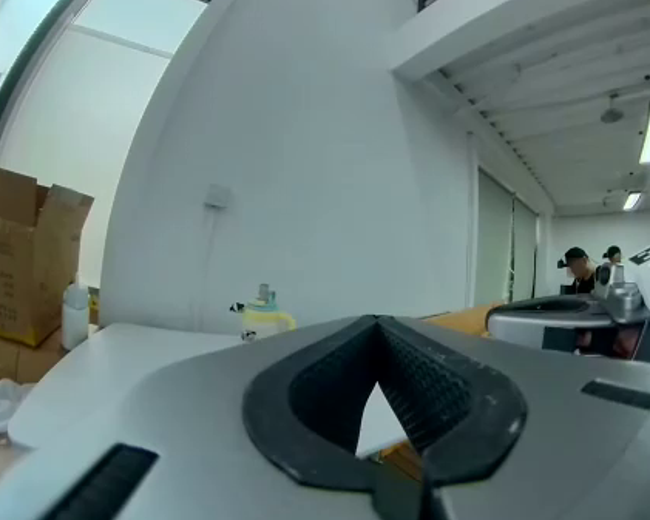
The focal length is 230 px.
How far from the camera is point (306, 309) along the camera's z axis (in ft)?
3.633

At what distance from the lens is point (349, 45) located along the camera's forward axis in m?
1.024

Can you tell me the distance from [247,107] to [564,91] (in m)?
2.379

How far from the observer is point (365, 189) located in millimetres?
1193

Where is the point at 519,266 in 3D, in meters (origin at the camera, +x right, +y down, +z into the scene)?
(3.171, 0.258, 3.092)

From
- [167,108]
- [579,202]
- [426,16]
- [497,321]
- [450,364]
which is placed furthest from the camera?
[579,202]

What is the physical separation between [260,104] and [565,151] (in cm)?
332.8

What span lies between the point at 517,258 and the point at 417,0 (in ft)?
12.606

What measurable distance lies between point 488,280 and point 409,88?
2364 millimetres

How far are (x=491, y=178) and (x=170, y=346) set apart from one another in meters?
3.293

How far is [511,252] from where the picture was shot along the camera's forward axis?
9.330 ft

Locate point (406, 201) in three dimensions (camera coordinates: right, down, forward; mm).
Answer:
(510, -359, 1359)

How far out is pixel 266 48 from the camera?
0.830 m

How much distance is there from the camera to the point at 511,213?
2.760 m

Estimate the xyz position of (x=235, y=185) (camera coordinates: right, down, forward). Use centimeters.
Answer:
(-36.7, -28.3, 89.5)

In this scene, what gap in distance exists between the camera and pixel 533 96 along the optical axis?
1153 mm

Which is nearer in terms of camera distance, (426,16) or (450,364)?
(450,364)

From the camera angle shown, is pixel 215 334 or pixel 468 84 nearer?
pixel 215 334

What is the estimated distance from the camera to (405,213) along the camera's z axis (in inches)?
53.49

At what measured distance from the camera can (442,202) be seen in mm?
1549

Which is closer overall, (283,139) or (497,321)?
(497,321)

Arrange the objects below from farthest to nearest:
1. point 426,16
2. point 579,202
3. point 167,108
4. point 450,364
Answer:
point 579,202 > point 426,16 > point 167,108 > point 450,364

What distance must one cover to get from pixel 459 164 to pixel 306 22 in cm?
159.9
